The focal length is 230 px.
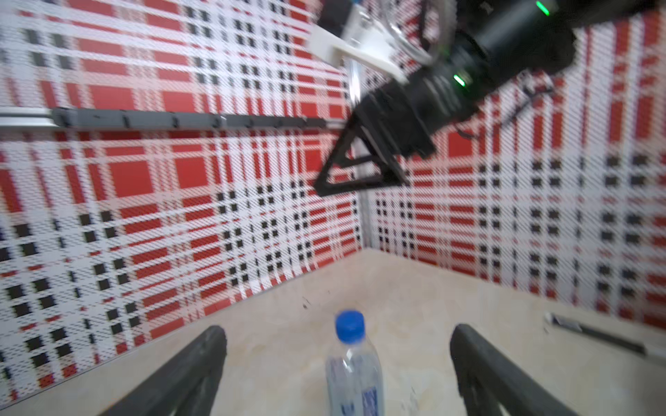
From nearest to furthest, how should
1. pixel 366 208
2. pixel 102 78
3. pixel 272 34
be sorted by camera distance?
1. pixel 102 78
2. pixel 272 34
3. pixel 366 208

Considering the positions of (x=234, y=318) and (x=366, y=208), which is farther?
(x=366, y=208)

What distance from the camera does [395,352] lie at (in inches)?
16.07

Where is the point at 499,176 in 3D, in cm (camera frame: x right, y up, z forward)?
(39.8, 6.6, 57.3)

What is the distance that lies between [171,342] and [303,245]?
413 mm

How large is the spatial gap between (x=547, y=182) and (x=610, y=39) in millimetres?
247

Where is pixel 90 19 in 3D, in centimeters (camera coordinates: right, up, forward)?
(-46.6, 32.9, 44.0)

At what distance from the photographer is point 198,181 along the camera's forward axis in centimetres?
58.9

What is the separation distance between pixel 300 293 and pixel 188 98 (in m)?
0.532

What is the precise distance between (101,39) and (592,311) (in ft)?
3.500

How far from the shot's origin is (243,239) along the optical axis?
2.227 ft

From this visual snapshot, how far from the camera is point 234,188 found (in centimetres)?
64.5

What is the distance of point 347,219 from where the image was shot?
0.908 metres

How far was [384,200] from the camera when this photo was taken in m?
0.870

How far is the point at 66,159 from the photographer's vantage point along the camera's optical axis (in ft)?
1.452

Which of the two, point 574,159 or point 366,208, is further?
point 366,208

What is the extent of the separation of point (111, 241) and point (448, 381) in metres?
0.684

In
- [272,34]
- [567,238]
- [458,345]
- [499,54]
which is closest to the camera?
[458,345]

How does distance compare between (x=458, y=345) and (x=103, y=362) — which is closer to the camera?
(x=458, y=345)

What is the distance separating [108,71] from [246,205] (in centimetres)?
37.7

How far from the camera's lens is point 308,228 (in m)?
0.810

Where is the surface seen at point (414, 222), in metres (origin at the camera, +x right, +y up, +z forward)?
(0.262, -0.054, 0.790)

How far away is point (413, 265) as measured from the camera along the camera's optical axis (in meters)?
0.730
